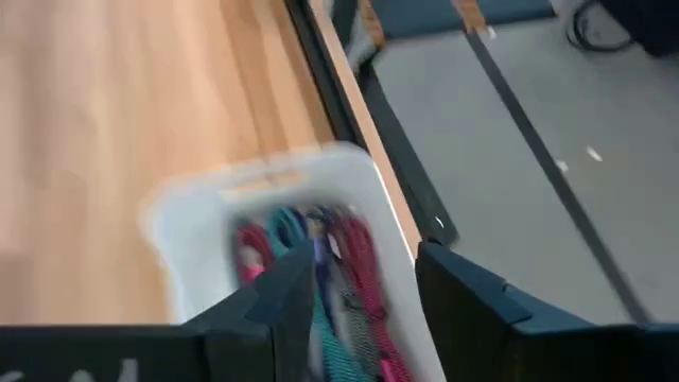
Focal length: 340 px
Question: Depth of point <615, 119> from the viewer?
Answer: 143.0 cm

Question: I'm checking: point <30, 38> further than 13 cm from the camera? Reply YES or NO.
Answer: YES

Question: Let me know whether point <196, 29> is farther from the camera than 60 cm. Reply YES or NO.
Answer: NO

